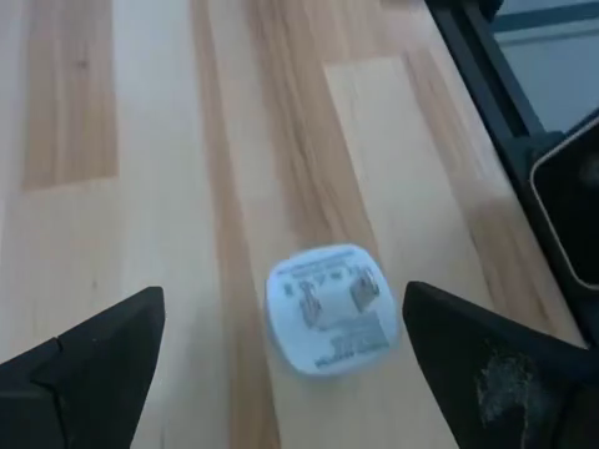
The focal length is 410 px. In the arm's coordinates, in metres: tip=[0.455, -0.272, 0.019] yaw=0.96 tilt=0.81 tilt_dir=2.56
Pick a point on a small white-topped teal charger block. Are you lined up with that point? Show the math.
Small white-topped teal charger block: pixel (331, 307)
Spot straight below the gripper: (289, 298)
Error right in the image ~ 0.009 m
Error up in the image ~ -0.006 m
Image right, in the arm's axes = (cos(yaw), sin(yaw)) = (cos(0.96), sin(0.96)) = (0.574, 0.819)
Image up, in the arm's axes = (-sin(yaw), cos(yaw)) = (-0.819, 0.574)
Move = error right * image right + error up * image up = 0.009 * (0.574, 0.819) + (-0.006) * (-0.819, 0.574) = (0.010, 0.004) m
New position = tip + move = (0.455, -0.272) + (0.010, 0.004) = (0.465, -0.268) m
Distance to move = sqrt(0.010**2 + 0.004**2) = 0.011 m
Lined up (within 0.02 m)? 0.011 < 0.02, so yes
